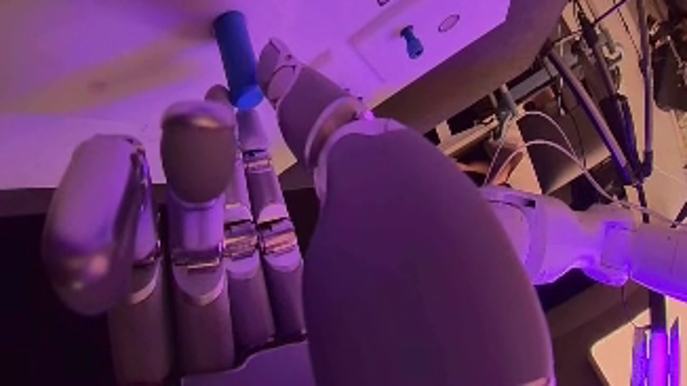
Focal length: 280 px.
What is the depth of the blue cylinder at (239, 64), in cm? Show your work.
Physical size ≈ 4.3 cm
Edge pixels: (227, 14), (250, 106)
Apparent size = √((250 − 227)² + (106 − 14)²) = 95 px
Distance from the camera = focal length × physical size / apparent size = 280 × 4.3 / 95 = 12.7 cm
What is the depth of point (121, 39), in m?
0.11
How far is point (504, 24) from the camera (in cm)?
30.5
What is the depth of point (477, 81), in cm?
47.7
